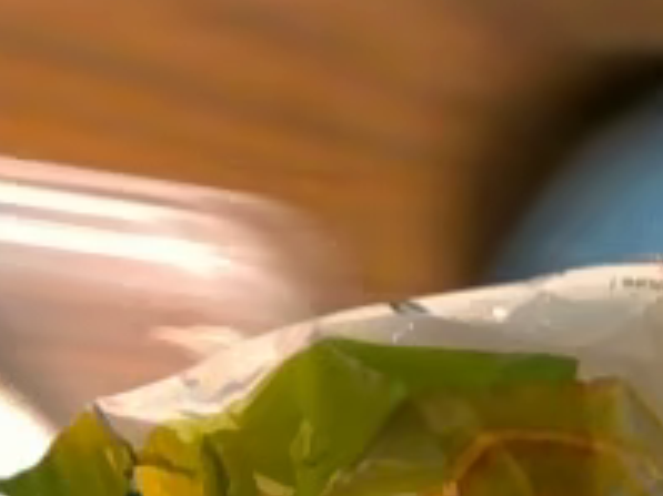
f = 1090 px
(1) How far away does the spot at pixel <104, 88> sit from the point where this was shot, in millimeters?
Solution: Approx. 280 millimeters.
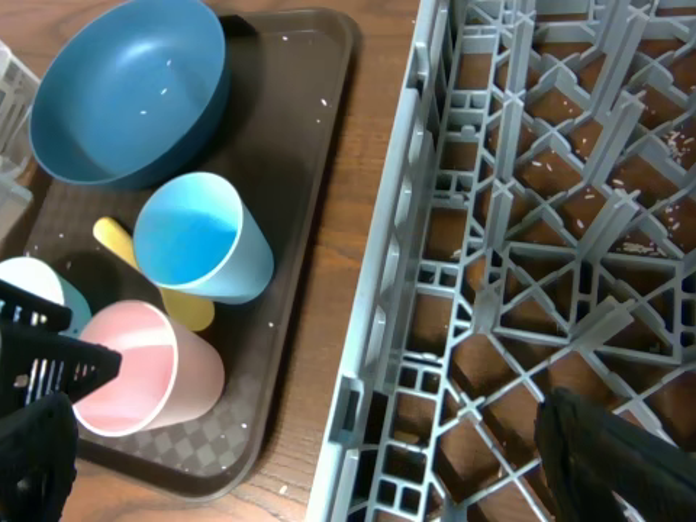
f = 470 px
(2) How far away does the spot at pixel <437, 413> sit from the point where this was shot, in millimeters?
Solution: Approx. 281 millimeters.
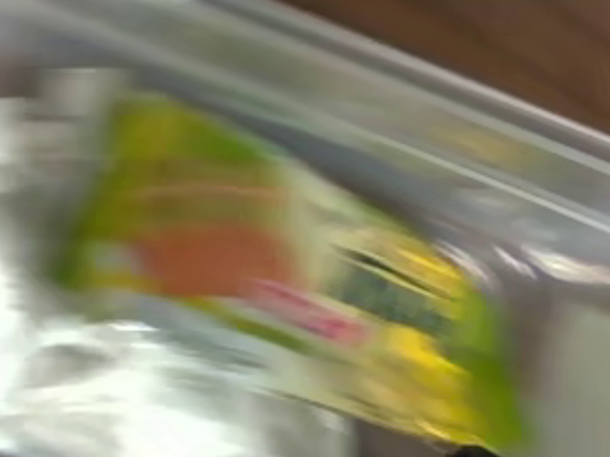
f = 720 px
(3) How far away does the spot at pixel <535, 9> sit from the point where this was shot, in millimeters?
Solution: Approx. 220 millimeters.
